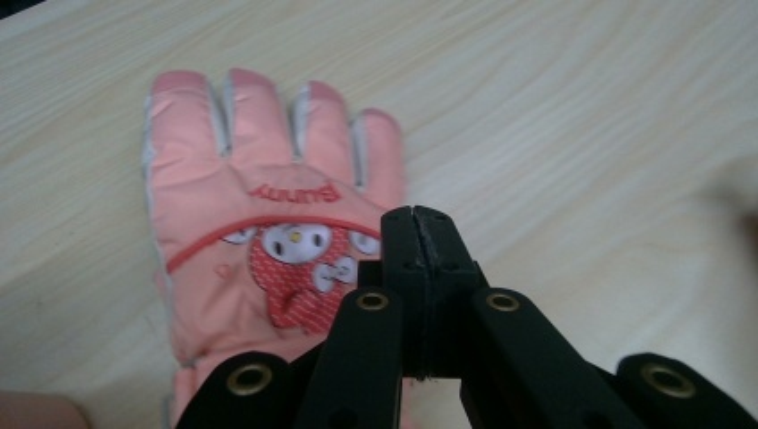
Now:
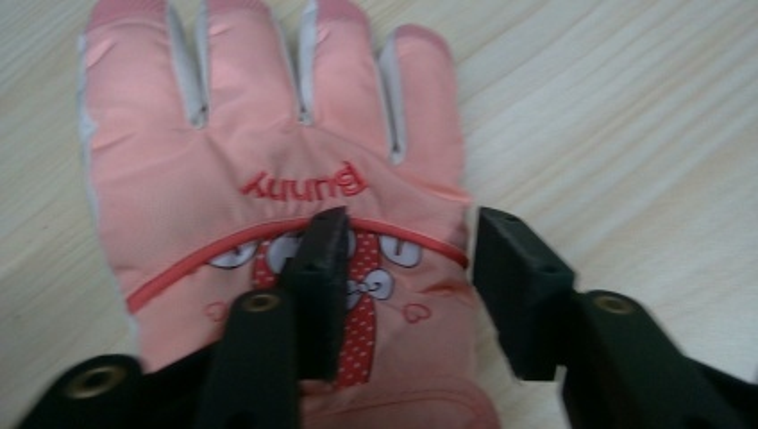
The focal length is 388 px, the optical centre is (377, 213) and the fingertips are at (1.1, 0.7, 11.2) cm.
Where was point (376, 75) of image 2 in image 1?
[349, 137]
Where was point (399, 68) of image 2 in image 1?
[365, 134]
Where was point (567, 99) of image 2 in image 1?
[475, 165]
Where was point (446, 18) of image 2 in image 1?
[396, 106]
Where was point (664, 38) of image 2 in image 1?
[539, 129]
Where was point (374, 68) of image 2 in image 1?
[347, 132]
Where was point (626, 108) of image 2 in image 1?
[512, 173]
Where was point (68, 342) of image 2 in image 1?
[84, 324]
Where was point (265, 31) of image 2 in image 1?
[271, 100]
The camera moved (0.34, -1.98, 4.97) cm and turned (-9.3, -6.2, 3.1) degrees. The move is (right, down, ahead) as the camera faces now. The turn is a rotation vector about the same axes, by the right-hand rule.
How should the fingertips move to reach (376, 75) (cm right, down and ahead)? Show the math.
Match in image 1: (349, 137)
Lens distortion: small
Corrected for the turn = (349, 137) rotated by (9.3, 6.2, -3.1) degrees = (385, 70)
Parallax in x = 385 - 376 = 9 px, too small to triangulate
Estimated depth ≈ 12.0 cm
Right of the camera = (x - centre x) × depth / focal length = (376 - 377) × 12.0 / 388 = 0.0 cm
Down from the camera = (y - centre y) × depth / focal length = (75 - 213) × 12.0 / 388 = -4.3 cm
From the fingertips = (right, down, depth) - fingertips = (0.0, -4.3, 12.0) - (1.1, 0.7, 11.2) = (-1.1, -5.0, 0.8) cm
Is that point where the fingertips would close? no
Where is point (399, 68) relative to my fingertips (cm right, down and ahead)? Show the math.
Match in image 1: (365, 134)
Lens distortion: small
Corrected for the turn = (365, 134) rotated by (9.3, 6.2, -3.1) degrees = (401, 65)
Parallax in y = 65 - 68 = -3 px, too small to triangulate
Estimated depth ≈ 12.0 cm
Right of the camera = (x - centre x) × depth / focal length = (399 - 377) × 12.0 / 388 = 0.7 cm
Down from the camera = (y - centre y) × depth / focal length = (68 - 213) × 12.0 / 388 = -4.5 cm
From the fingertips = (right, down, depth) - fingertips = (0.7, -4.5, 12.0) - (1.1, 0.7, 11.2) = (-0.4, -5.2, 0.8) cm
Is that point where the fingertips would close? no
